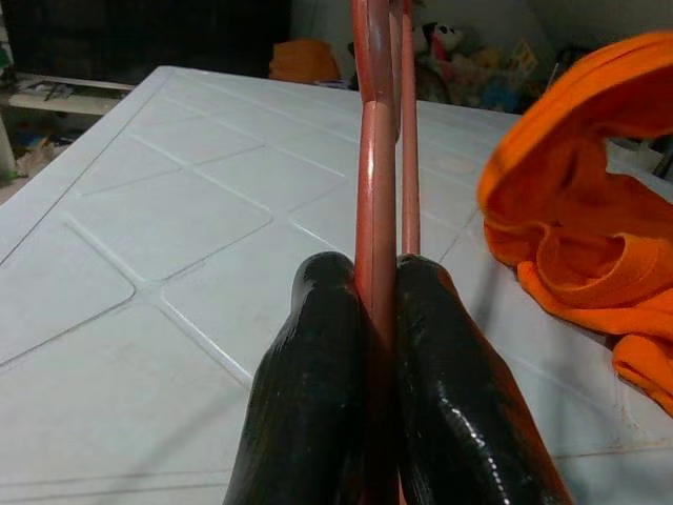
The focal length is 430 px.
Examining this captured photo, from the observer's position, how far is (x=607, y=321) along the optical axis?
0.238 meters

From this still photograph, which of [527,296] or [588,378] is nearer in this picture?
[588,378]

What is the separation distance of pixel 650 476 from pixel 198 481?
0.556ft

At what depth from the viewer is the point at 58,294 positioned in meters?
0.195

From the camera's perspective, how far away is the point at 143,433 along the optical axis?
0.142 m

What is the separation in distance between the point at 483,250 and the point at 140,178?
26.3 cm

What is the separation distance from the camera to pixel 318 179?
0.382 m

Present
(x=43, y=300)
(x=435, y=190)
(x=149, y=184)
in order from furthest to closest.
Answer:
(x=435, y=190), (x=149, y=184), (x=43, y=300)

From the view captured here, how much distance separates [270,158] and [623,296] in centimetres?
30.6

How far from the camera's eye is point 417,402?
0.197ft

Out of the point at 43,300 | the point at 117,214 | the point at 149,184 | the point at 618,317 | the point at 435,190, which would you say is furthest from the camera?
the point at 435,190

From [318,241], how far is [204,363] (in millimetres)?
127

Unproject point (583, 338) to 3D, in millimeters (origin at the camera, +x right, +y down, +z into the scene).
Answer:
(135, 47, 236)

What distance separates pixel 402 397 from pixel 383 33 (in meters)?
0.081

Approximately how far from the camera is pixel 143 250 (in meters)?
0.238

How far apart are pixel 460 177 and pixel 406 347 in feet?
1.389

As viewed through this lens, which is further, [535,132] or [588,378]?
[535,132]

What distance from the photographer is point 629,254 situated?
0.235m

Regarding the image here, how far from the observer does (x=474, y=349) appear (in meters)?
0.063

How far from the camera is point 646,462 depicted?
171 millimetres

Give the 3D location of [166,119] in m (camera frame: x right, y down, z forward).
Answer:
(-0.191, -0.147, 0.463)

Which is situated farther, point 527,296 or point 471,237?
point 471,237

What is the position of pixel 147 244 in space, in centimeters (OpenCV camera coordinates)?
(-11.2, -0.5, 24.4)
